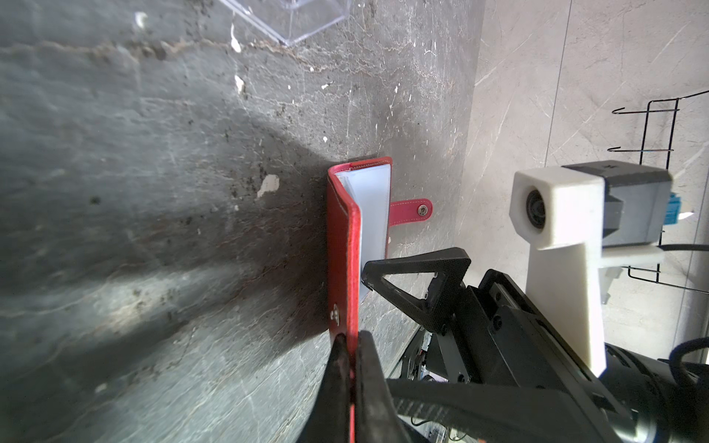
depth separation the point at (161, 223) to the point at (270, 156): 3 centimeters
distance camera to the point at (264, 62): 10 centimeters
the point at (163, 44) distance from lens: 7 centimeters
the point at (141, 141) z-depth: 7 centimeters
